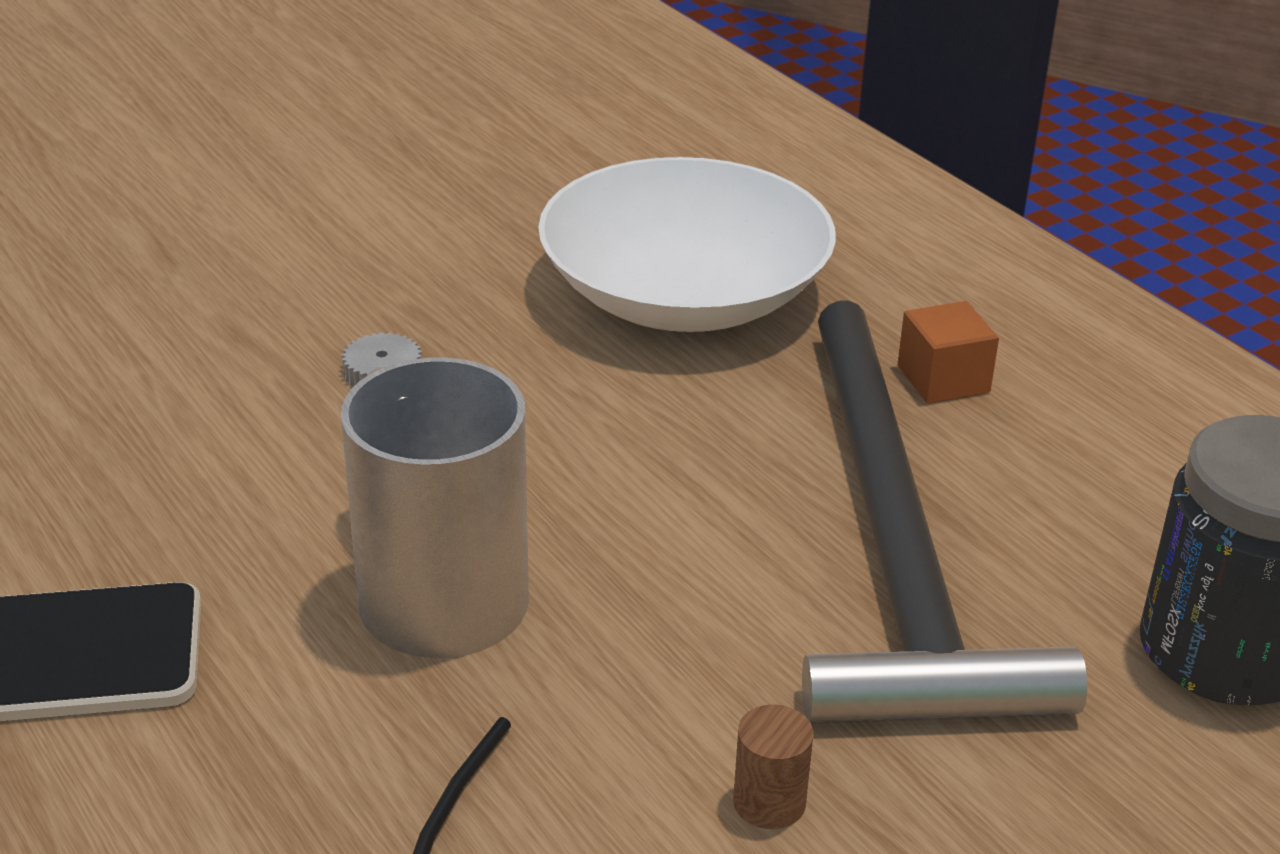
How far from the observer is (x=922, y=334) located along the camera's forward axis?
3.003 ft

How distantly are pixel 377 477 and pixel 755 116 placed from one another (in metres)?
0.534

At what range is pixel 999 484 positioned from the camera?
0.875 m

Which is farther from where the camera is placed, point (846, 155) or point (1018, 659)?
point (846, 155)

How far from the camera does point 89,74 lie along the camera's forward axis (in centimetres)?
120.7

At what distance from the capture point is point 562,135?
1151mm

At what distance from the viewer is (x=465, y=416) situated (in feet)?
2.570

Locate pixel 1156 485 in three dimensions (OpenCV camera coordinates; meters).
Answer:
(0.244, 0.028, 0.876)

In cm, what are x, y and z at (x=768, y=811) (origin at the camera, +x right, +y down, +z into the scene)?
(4.8, 14.4, 69.5)

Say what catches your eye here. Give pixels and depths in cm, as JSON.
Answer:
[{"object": "cube", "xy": [947, 351], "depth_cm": 90.9}, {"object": "mug", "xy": [438, 512], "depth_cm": 72.6}]

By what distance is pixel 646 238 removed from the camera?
40.80 inches

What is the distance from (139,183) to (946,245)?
47.1 centimetres

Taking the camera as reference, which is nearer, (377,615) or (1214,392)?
(377,615)

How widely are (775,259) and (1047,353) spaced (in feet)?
0.511

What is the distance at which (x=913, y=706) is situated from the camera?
2.408ft

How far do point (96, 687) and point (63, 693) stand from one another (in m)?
0.013

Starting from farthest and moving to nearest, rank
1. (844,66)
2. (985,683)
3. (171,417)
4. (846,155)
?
(844,66) > (846,155) > (171,417) > (985,683)

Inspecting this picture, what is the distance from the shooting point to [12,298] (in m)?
0.988
